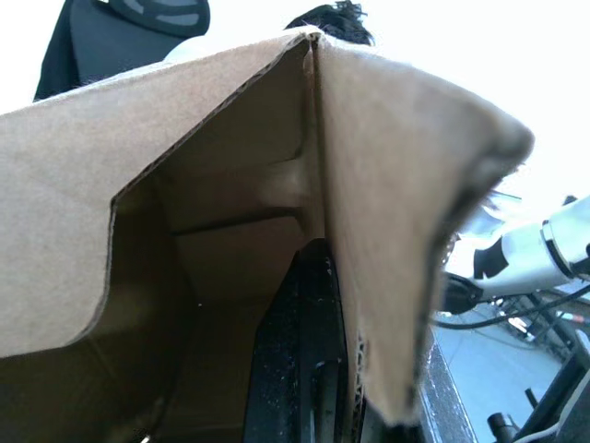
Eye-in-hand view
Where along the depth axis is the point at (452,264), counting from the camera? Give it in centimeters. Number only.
38.2

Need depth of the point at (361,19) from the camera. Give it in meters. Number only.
0.863

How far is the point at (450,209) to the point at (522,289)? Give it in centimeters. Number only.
37.6

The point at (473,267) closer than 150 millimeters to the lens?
No

